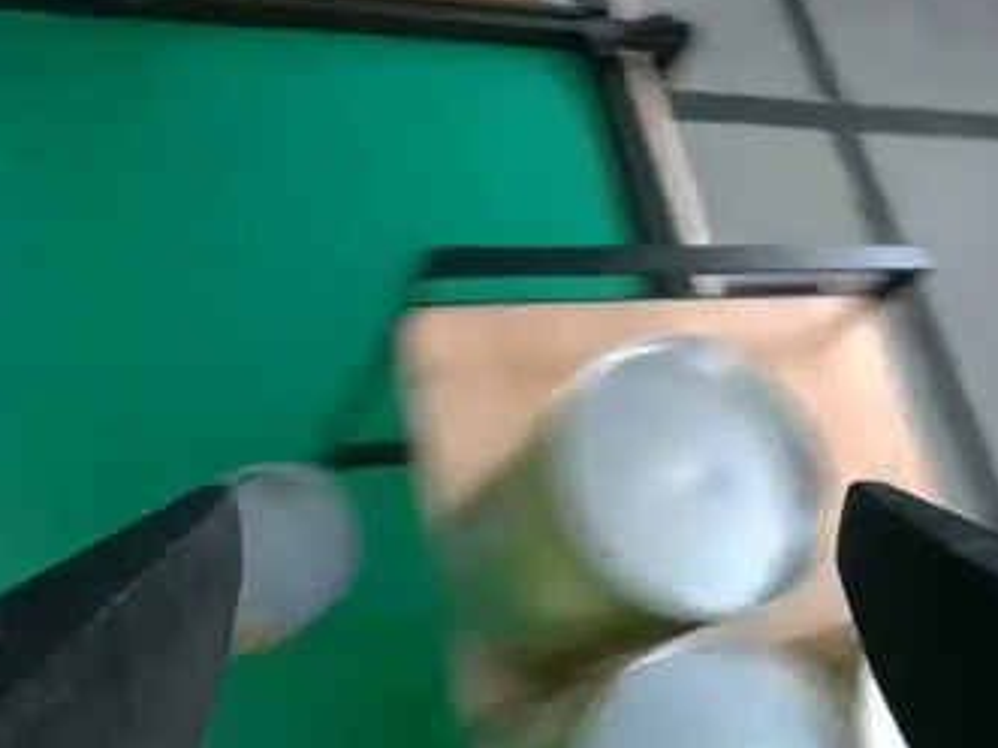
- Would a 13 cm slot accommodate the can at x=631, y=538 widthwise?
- Yes.
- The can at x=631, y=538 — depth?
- Depth: 0.216 m.
